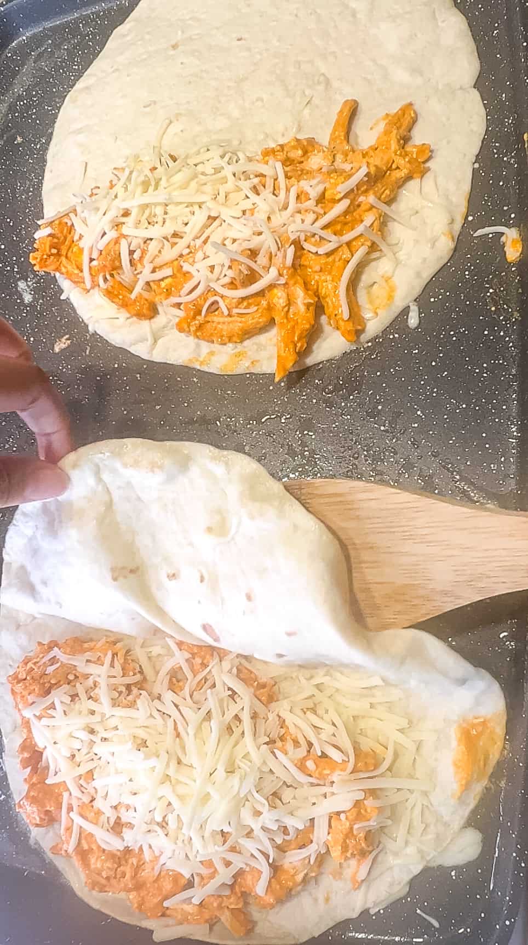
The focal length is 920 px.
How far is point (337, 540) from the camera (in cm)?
34.2
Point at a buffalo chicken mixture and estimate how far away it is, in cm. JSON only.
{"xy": [240, 232], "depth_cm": 37.7}
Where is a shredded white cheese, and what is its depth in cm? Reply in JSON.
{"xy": [222, 758], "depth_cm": 33.9}
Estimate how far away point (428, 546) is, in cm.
33.2
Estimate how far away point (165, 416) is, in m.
0.409
